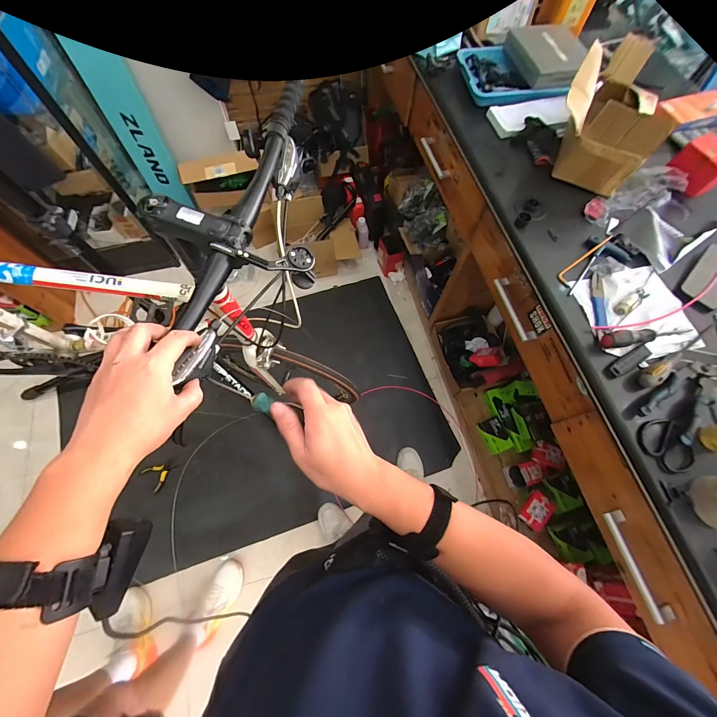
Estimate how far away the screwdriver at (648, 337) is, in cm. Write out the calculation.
Edge pixels: (598, 340), (688, 331)
Physical span parallel to the image plane ≈ 16.9 cm
Span in the image = √((688 − 598)² + (340 − 331)²) = 90 px
Focal length ≈ 320 px
Depth = focal length × physical span ÷ span in the image = 320 × 16.9 ÷ 90 = 60.1 cm
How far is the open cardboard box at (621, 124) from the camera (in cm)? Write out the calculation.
Edge pixels: (598, 40), (599, 195)
Physical span parallel to the image plane ≈ 35.5 cm
Span in the image = √((599 − 598)² + (195 − 40)²) = 155 px
Depth = focal length × physical span ÷ span in the image = 320 × 35.5 ÷ 155 = 73.3 cm
